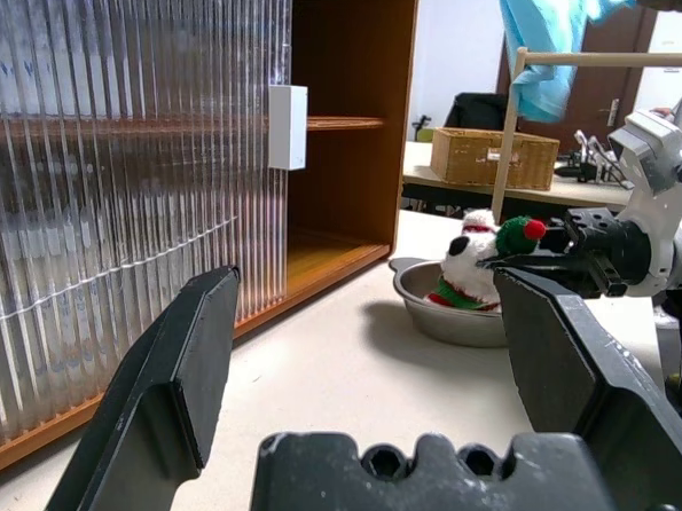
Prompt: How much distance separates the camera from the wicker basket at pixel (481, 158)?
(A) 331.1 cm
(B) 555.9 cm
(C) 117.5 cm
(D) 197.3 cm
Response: C

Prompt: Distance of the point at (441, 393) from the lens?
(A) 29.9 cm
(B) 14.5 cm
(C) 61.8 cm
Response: A

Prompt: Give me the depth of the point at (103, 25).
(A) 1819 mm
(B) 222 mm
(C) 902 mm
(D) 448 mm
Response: B

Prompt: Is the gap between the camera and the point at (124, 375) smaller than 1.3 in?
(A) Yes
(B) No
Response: B

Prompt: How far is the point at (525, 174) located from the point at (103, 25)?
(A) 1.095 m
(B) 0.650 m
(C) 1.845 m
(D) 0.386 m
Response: A

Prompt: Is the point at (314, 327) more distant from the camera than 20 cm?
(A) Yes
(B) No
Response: A

